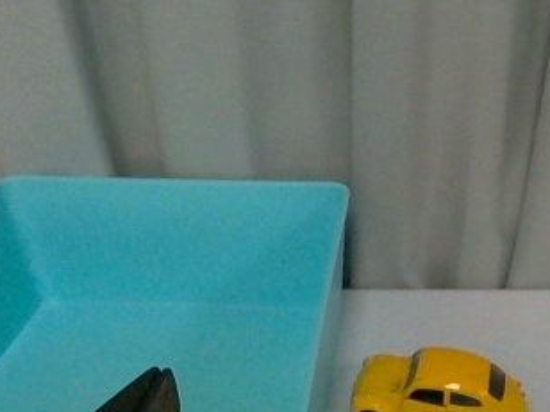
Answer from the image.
Q1. camera to the spot at pixel 47,113 distance pls
Measure in cm.
A1. 49.0 centimeters

Q2. Is the teal bin at pixel 88,375 further back in the scene than the yellow beetle toy at pixel 441,395? True or false?
A2. True

Q3. i need the depth for the spot at pixel 124,354
Measure in cm.
A3. 50.2 centimeters

Q4. Estimate the camera's range to the spot at pixel 158,200. Measure in cm.
A4. 49.9 centimeters

